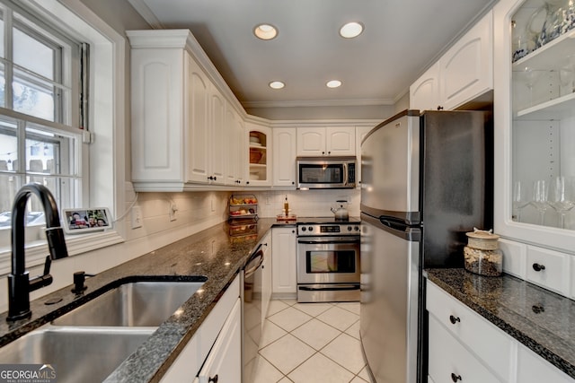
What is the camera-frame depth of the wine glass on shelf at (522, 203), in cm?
105.1
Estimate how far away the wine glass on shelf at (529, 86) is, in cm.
104.4
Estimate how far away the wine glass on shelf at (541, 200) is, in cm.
100.0
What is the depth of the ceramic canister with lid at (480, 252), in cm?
105.4
